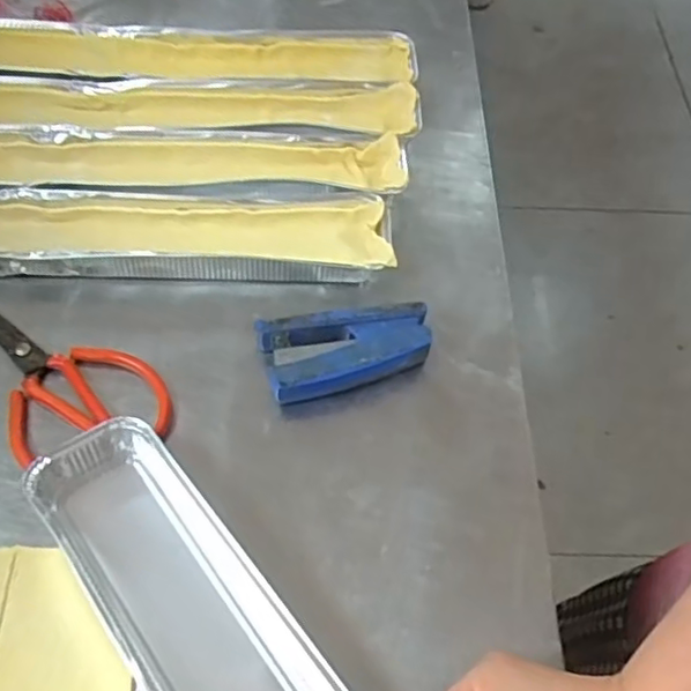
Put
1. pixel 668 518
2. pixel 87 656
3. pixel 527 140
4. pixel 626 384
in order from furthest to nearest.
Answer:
pixel 527 140
pixel 626 384
pixel 668 518
pixel 87 656

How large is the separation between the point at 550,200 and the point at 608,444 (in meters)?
0.600

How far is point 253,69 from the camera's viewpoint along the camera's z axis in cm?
69.3

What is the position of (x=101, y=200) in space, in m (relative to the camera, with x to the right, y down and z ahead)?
(-0.188, -0.112, 0.561)

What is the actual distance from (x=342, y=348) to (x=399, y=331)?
4.2 centimetres

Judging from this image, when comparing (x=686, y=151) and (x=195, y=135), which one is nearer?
(x=195, y=135)

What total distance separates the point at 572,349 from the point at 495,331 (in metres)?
0.999

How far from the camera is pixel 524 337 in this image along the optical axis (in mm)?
1473

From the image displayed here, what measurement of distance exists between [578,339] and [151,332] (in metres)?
1.141

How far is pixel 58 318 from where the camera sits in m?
0.533

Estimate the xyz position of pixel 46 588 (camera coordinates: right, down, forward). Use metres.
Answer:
(-0.175, 0.143, 0.428)

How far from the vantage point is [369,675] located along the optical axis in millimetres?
410

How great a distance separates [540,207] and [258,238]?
122.6 centimetres

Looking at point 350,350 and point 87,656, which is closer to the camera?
point 87,656

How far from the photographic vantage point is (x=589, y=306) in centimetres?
153.7

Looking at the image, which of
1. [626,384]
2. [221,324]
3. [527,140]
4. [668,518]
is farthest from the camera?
[527,140]

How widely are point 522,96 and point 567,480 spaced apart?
0.997 meters

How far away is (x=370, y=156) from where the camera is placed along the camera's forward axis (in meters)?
0.608

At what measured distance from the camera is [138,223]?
0.574 m

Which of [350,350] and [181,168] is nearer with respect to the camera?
[350,350]

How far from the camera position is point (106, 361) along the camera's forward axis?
507mm

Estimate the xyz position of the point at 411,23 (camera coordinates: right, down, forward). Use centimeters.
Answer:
(6.7, -32.5, 73.5)

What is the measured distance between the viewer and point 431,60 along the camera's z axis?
694 mm
